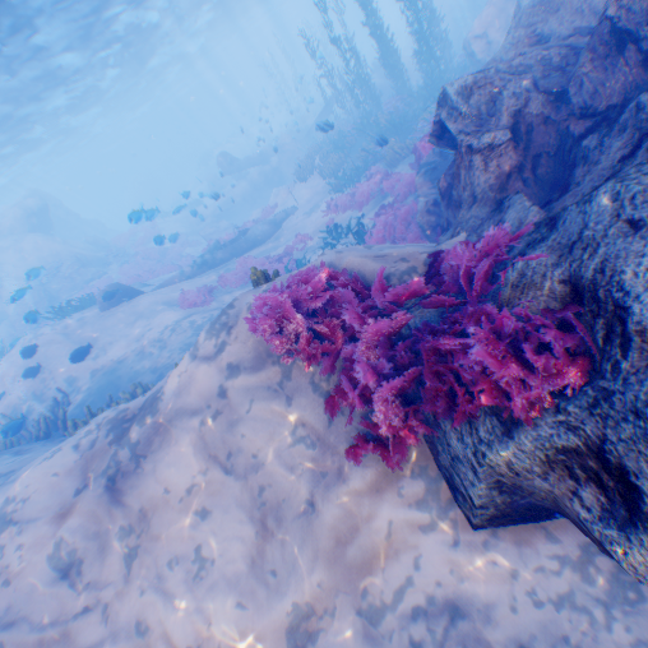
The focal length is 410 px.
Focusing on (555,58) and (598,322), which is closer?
(598,322)

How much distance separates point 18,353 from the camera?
15.6m

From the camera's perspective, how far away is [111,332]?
612 inches

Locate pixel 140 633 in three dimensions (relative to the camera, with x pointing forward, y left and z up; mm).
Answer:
(4794, 2082, -3481)

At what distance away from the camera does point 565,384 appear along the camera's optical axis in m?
3.53

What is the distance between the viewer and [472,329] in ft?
12.2

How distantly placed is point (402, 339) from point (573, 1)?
7691 millimetres

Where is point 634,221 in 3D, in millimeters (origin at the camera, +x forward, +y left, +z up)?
(3404, -2556, 859)

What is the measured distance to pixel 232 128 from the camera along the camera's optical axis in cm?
6504

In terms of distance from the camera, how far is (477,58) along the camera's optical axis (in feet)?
56.4

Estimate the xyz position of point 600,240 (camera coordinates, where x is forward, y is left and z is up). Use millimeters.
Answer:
(3547, -2367, 731)

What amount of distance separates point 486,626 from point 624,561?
146 cm

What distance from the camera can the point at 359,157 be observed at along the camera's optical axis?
19753 millimetres

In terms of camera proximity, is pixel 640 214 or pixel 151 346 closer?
pixel 640 214

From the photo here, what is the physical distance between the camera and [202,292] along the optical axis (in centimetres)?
1533

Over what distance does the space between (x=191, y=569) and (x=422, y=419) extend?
316 cm

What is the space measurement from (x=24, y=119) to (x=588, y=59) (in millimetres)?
34734

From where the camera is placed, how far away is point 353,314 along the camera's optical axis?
191 inches

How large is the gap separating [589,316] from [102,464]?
6044 millimetres

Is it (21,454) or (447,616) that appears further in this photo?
(21,454)

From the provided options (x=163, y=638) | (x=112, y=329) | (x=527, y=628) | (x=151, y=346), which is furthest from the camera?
(x=112, y=329)

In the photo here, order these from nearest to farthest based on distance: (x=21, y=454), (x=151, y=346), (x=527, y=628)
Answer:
(x=527, y=628), (x=21, y=454), (x=151, y=346)

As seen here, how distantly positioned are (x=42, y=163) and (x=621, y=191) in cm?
5955
